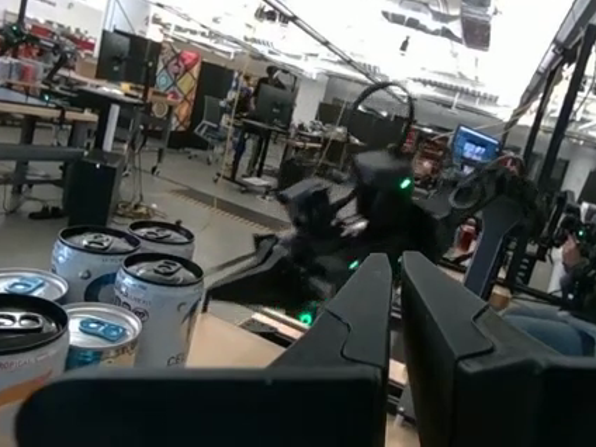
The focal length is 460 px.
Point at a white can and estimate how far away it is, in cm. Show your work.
Location: (165, 236)
Opposite edges: (130, 232), (194, 243)
Size in the image = √((194 - 130)² + (243 - 232)²) = 65 px
Actual size ≈ 5.0 cm
Depth = focal length × actual size / size in the image = 460 × 5.0 / 65 = 35.4 cm
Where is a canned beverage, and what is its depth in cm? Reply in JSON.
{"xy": [158, 290], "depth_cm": 28.7}
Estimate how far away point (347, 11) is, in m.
5.223
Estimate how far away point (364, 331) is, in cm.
6.8
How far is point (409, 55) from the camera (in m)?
5.215
